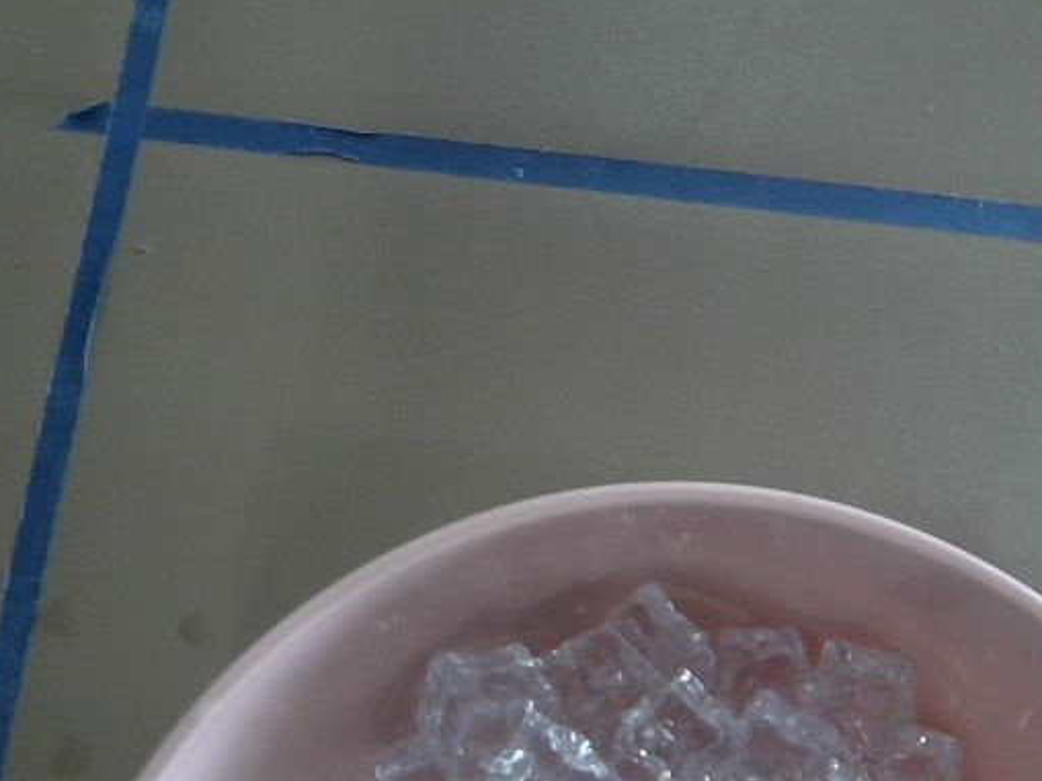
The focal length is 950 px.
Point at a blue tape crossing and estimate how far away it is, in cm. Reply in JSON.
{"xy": [1, 687], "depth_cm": 24.9}
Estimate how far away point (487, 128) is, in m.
0.270
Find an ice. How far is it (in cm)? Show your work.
Position in the image: (757, 656)
Edge pixels: (718, 668), (807, 668)
Size in pixels = 807 - 718 = 89 px
Real size ≈ 1.9 cm
Depth = focal length × real size / size in pixels = 950 × 1.9 / 89 = 20.3 cm
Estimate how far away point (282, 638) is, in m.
0.153
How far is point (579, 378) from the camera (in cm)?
25.9
